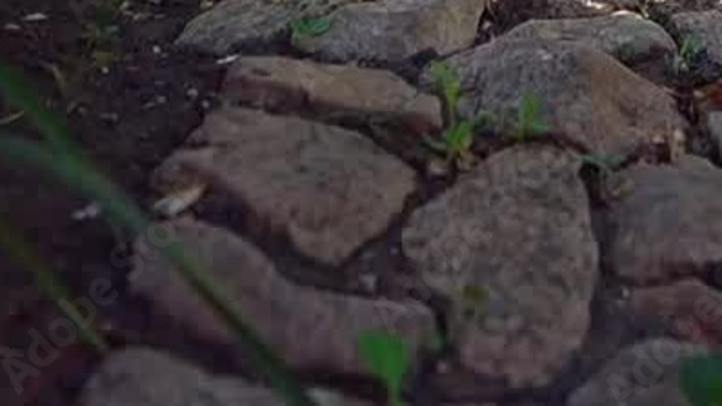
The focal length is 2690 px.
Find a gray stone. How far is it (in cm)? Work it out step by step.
Pixel: (266, 301)
Edges: (135, 261), (426, 352)
Size in the image = sqrt((426 - 135)^2 + (352 - 261)^2) = 305 px
Real size: about 15.0 cm
Distance from the camera = focal length * real size / size in the image = 2690 * 15.0 / 305 = 132.3 cm
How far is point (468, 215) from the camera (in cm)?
141.9
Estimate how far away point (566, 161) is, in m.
1.470
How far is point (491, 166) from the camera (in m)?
1.462
